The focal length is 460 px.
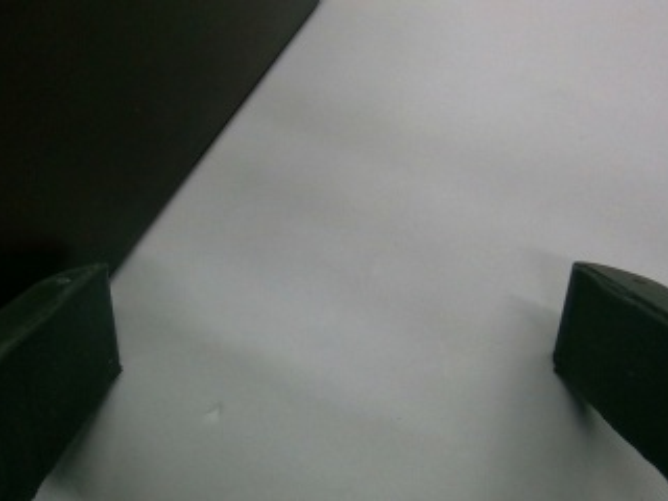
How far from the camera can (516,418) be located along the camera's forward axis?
100mm

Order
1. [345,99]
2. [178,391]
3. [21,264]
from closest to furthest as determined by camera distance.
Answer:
1. [21,264]
2. [178,391]
3. [345,99]

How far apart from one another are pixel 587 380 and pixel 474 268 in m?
0.04

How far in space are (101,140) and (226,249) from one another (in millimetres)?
40

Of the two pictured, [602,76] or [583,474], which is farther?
[602,76]

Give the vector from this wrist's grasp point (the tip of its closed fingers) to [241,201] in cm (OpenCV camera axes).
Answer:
(-2.5, -2.0, 0.9)

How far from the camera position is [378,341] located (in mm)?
106

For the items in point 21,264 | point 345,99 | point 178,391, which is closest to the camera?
point 21,264

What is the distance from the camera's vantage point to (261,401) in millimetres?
99

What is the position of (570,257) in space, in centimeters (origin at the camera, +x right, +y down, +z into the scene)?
(5.9, 0.2, 11.8)

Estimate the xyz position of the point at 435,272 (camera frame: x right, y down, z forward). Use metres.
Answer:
(0.025, 0.005, 0.114)

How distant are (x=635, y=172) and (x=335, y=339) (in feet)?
0.31

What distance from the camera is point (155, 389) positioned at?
93 millimetres

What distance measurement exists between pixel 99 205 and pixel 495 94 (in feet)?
0.38

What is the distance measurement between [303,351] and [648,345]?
0.06 metres

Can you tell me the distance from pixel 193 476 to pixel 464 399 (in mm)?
60

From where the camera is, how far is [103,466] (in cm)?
8.3

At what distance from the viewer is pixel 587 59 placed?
0.491 feet

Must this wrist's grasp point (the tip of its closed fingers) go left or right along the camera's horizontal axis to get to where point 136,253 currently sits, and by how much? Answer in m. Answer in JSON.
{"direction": "left", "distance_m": 0.050}

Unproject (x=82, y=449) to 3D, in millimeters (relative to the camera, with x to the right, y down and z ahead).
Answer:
(-48, 38, 82)

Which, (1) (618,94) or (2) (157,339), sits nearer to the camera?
(2) (157,339)

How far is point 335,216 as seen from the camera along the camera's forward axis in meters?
0.12

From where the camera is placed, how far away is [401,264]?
0.378 feet

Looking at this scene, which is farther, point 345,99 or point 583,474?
point 345,99

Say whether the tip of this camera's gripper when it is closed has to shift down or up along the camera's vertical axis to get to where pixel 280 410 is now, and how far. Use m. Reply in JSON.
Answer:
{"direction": "down", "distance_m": 0.028}

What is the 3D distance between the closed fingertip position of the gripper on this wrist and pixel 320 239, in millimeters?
11

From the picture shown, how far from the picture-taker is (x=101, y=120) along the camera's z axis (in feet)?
0.28
